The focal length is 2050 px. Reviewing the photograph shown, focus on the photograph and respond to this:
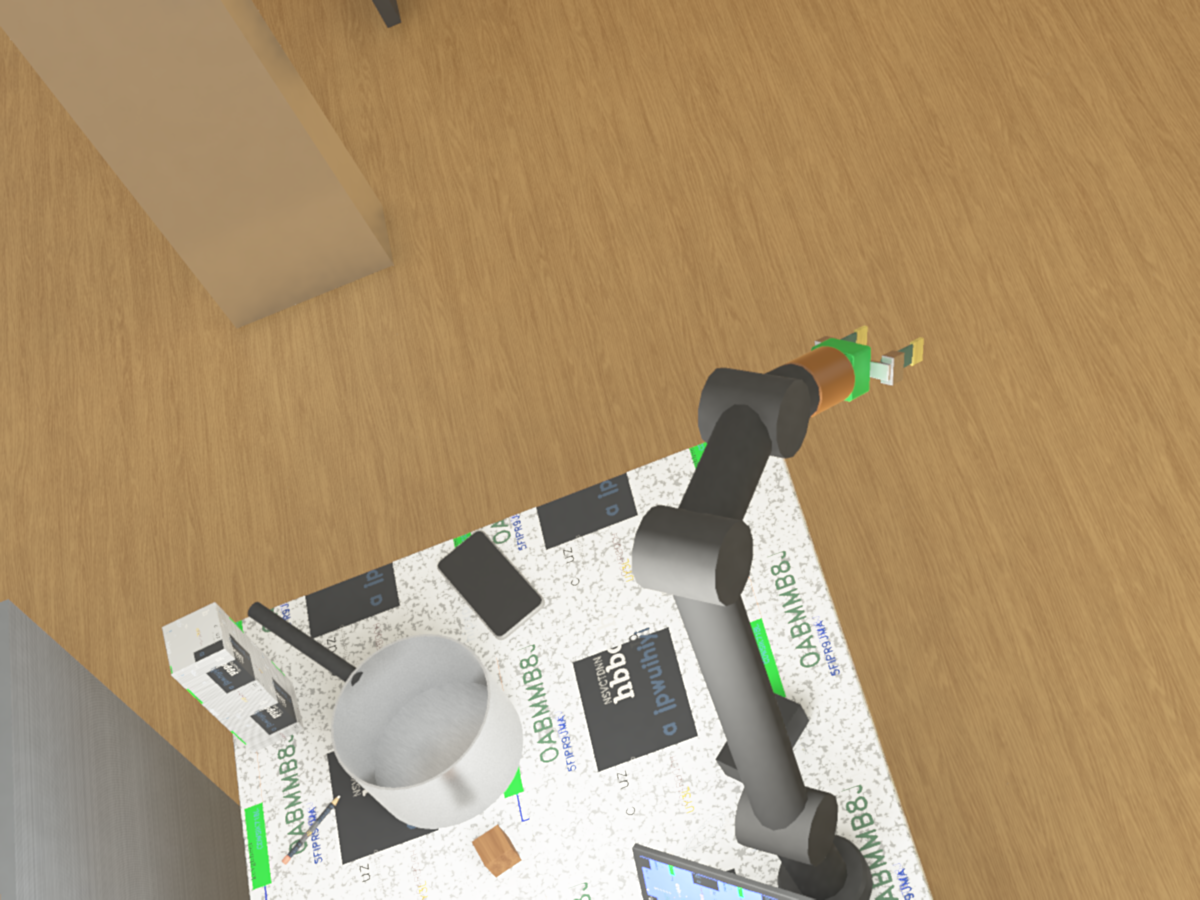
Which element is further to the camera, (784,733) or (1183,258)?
(1183,258)

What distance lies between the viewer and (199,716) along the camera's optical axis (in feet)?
11.179

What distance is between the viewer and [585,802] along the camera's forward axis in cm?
235.2

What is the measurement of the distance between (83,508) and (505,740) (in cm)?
164.3

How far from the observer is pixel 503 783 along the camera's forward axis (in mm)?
2387

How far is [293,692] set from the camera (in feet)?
8.429

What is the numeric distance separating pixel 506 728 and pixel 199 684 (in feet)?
1.209

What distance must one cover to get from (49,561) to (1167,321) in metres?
1.998

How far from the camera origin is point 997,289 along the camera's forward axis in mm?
3352

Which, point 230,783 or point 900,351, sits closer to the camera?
point 900,351

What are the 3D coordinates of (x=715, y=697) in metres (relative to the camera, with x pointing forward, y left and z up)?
(1.881, -0.106, -0.227)

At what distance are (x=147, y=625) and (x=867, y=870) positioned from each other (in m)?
1.762

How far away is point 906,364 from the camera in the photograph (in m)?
2.060

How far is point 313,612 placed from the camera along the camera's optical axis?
8.659ft

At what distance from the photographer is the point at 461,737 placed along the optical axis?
2453mm

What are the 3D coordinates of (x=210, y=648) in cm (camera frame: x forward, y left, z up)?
(238.6, 45.4, -23.1)

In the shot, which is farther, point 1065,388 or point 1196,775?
point 1065,388
